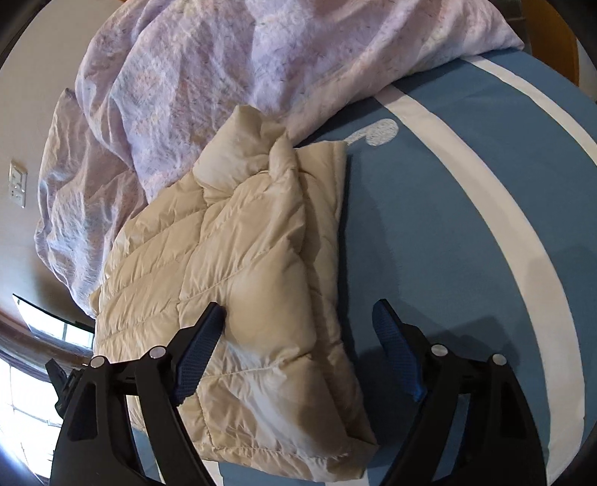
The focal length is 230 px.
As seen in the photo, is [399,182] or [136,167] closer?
[399,182]

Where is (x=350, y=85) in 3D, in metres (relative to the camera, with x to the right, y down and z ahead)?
(0.046, -0.138, 0.166)

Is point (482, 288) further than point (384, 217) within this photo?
No

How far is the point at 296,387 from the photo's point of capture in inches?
3.19

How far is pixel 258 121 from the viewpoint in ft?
0.51

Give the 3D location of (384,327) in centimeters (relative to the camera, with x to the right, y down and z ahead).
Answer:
(3.9, 3.8, 9.5)

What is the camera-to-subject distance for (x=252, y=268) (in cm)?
11.3

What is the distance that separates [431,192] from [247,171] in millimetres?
127

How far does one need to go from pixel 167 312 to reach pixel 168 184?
19.3cm

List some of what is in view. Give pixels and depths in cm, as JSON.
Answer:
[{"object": "cream quilted jacket", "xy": [238, 262], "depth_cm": 12.3}, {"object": "bunched lilac floral duvet", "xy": [193, 81], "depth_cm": 16.7}]

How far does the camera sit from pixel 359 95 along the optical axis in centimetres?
18.0

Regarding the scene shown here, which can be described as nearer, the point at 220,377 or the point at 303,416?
the point at 303,416

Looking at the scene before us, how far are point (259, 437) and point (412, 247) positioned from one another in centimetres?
13.2

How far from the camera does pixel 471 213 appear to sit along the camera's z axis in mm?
105

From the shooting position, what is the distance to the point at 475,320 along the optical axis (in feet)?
0.28

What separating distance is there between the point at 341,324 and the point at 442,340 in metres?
0.06

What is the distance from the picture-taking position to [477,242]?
98 mm

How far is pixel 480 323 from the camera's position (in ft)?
0.27
